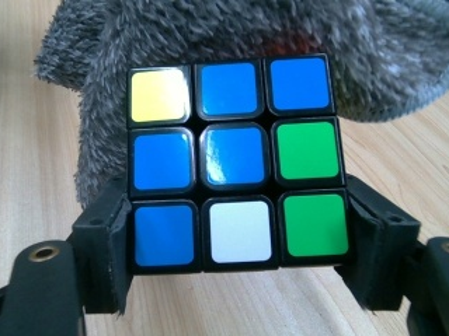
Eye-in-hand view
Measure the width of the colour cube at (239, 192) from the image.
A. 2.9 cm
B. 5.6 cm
B
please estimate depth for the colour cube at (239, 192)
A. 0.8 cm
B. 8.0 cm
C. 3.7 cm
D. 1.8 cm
B
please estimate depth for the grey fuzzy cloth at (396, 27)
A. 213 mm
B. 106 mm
B
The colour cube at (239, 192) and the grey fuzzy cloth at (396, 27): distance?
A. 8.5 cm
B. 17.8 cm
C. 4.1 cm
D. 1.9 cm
A
